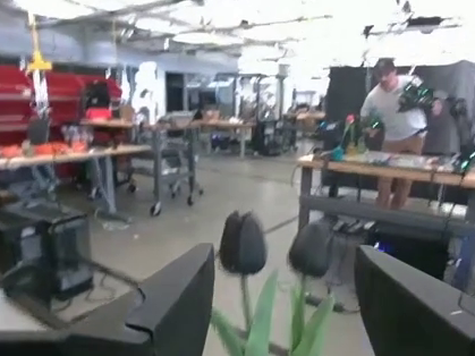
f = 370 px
<question>Tell me whether the jaws would still fall short of the green leaf @ <305, 353> once pushed 0.2 meters along their axis. Reply YES or NO.</question>
<answer>NO</answer>
<question>Horizontal and vertical move so the jaws point at the green leaf @ <305, 353>?</question>
<answer>right by 0.026 meters and down by 0.140 meters</answer>
